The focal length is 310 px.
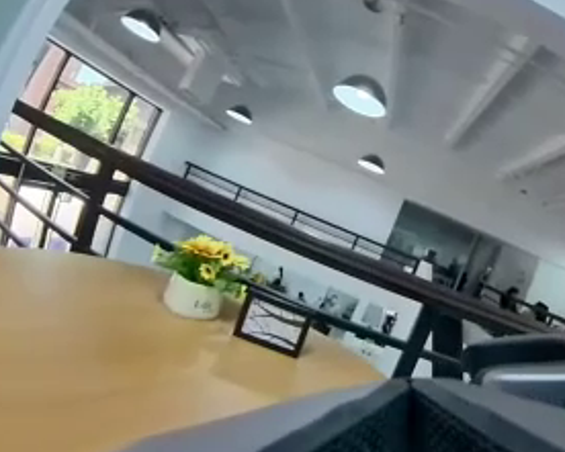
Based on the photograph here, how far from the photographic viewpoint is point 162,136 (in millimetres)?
5484

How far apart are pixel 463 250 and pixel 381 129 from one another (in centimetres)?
280.7

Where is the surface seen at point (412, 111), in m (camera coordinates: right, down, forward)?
(1.960, -1.876, 4.453)

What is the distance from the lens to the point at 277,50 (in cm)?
441.3

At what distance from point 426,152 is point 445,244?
1.823 metres

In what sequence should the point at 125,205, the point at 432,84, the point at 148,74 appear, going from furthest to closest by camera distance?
the point at 125,205 → the point at 148,74 → the point at 432,84

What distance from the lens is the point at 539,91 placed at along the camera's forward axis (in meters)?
2.439

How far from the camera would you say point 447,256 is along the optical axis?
5.268m

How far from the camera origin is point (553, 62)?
184.2 cm

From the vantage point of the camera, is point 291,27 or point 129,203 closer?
point 291,27

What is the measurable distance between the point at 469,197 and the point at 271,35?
4209 millimetres

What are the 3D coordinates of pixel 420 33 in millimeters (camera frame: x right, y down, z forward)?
(1334, -2128, 2797)

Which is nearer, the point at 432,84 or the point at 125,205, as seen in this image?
the point at 432,84

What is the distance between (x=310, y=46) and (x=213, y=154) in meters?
2.768

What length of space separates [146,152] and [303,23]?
3.348 metres

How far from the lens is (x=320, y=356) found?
2.200ft

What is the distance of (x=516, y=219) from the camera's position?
4.504 metres

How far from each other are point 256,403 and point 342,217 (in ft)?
17.327

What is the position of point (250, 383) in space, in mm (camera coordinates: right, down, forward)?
(-64, 257, 502)

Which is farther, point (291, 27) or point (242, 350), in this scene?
point (291, 27)

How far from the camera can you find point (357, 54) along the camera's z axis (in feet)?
12.013

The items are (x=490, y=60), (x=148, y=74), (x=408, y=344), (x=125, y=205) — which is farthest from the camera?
(x=125, y=205)

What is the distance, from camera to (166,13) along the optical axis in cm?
351.8
